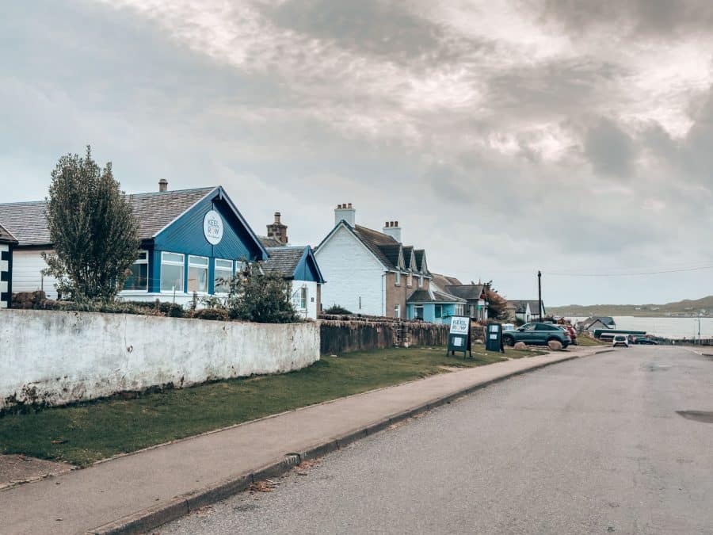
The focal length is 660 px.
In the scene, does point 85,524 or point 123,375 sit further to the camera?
point 123,375

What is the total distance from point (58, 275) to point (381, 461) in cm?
1529

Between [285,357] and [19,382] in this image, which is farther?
[285,357]

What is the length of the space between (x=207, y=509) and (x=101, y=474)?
1.60 m

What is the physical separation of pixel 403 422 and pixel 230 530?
6376 millimetres

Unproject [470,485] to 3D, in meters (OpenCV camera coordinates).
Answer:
(1.29, 2.45, 7.39)

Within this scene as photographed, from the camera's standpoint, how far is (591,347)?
55.6 metres

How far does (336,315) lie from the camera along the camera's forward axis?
40219 mm

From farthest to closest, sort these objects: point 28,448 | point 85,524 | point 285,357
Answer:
point 285,357 → point 28,448 → point 85,524

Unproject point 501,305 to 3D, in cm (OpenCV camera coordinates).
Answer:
(1671, 439, 7600)

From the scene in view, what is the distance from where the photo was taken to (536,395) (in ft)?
55.0

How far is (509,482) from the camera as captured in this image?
7.54 meters

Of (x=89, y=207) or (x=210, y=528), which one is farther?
(x=89, y=207)

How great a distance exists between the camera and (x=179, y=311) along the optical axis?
1744cm

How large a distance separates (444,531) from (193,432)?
204 inches

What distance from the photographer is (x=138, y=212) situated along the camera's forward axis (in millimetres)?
27812

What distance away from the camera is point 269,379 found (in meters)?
15.8

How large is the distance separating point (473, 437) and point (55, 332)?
6.79 metres

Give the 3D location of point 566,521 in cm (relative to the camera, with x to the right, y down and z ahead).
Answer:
(195, 236, 612)

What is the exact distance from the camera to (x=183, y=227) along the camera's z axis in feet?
90.0

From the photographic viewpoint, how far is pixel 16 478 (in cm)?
718

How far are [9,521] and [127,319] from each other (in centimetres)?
642

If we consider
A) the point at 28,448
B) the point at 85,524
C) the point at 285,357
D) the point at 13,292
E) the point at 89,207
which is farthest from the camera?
the point at 13,292
